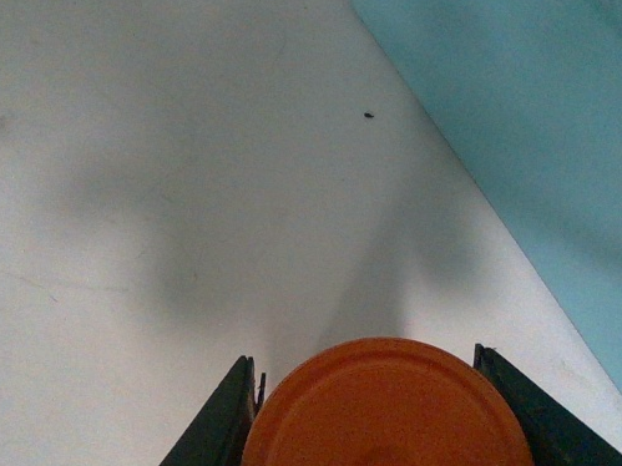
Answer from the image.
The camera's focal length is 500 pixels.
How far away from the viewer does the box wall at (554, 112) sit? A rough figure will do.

5 inches

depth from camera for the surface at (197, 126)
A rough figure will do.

7 inches

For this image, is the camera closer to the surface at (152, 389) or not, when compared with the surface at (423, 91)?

Yes

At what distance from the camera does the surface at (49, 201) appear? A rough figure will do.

7 inches

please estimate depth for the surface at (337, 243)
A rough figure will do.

7 inches

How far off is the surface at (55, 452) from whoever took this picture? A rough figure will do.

6 inches

